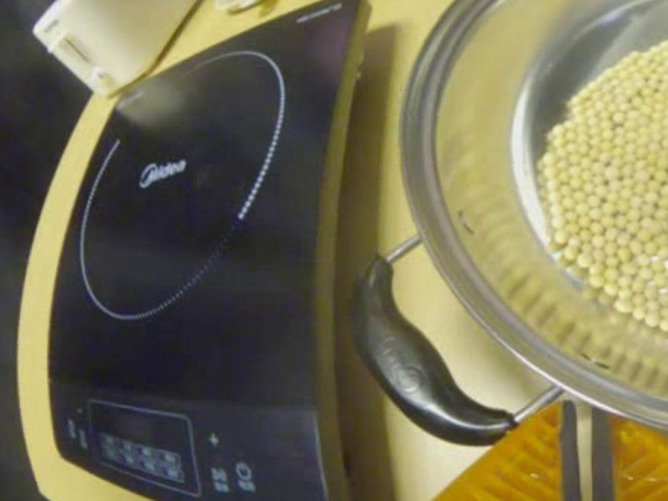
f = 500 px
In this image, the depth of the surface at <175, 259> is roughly 28.1 cm.
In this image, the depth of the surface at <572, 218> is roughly 19.2 cm.
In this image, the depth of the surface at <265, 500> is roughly 19.6 cm.
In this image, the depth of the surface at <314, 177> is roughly 24.7 cm.
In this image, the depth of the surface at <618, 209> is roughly 18.1 cm.
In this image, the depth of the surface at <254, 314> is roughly 23.3 cm.
